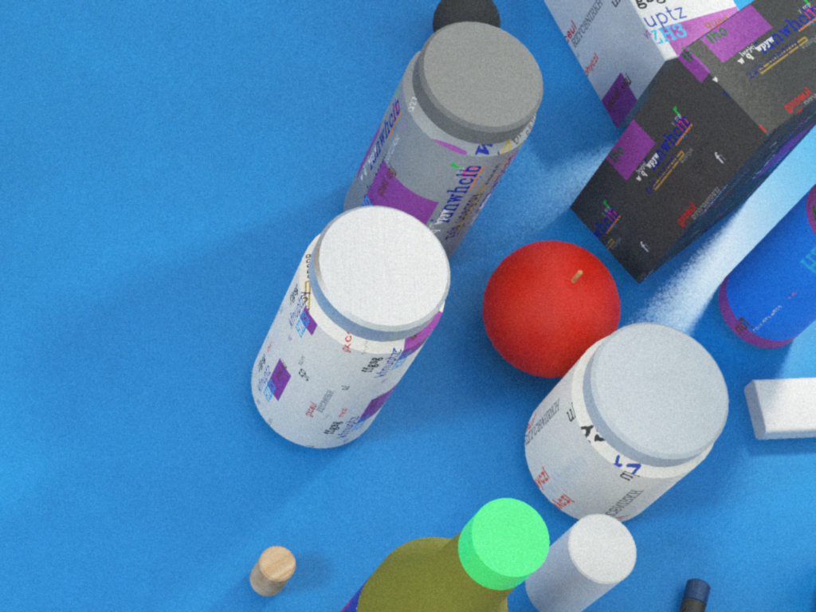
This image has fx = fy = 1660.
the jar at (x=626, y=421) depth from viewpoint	0.80 m
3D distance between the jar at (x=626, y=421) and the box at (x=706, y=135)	0.16 m
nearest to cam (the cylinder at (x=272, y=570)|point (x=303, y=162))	The cylinder at (x=272, y=570)
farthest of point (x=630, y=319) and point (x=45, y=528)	Point (x=630, y=319)
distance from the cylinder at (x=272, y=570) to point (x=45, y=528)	0.11 m
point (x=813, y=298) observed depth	0.89 m
